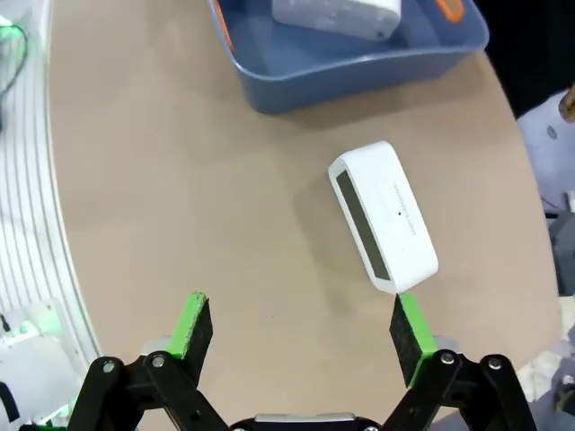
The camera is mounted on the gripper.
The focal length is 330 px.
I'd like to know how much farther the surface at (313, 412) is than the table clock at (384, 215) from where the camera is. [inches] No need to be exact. 2 inches
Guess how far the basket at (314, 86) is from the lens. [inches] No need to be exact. 11 inches
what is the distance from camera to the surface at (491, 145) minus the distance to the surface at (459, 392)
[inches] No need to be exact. 11 inches
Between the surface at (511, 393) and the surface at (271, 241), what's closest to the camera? the surface at (511, 393)
